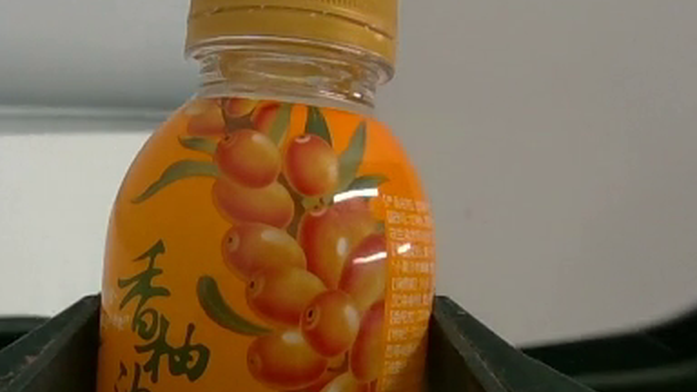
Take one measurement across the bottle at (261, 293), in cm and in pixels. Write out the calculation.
Real size ≈ 5.4 cm
Edge pixels: (104, 278), (430, 310)
Apparent size = √((430 - 104)² + (310 - 278)²) = 328 px
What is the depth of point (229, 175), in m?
0.109
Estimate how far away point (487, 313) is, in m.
0.769
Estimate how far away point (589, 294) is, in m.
0.698
